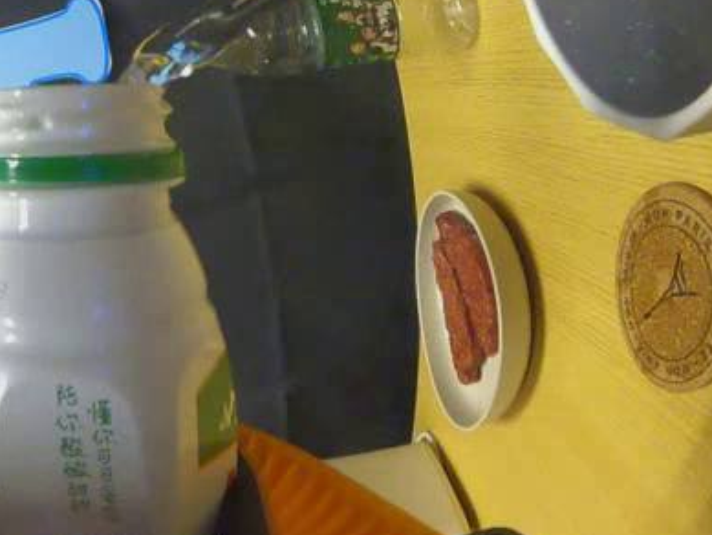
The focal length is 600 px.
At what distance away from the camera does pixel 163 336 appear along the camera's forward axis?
9.0 cm

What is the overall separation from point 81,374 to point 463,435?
17.83 inches

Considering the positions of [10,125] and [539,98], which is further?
[539,98]

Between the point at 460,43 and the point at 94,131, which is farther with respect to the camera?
the point at 460,43

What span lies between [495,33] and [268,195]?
16.47 inches

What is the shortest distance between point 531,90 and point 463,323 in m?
0.185

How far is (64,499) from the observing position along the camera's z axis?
0.085 meters

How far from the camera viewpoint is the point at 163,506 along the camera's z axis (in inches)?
3.61

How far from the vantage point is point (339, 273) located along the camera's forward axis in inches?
29.26

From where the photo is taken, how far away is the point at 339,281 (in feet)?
2.445

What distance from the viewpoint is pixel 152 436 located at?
0.088 m

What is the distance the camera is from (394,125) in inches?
27.91

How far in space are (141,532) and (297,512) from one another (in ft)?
0.093

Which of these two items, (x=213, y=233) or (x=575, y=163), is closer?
(x=575, y=163)

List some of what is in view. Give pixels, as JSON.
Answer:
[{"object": "cork coaster", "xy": [683, 284]}]

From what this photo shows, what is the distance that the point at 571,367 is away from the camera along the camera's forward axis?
0.317m

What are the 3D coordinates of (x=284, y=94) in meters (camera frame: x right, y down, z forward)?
(-0.077, -0.232, 0.683)

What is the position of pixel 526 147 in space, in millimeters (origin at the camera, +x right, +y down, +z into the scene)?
(108, -76, 352)
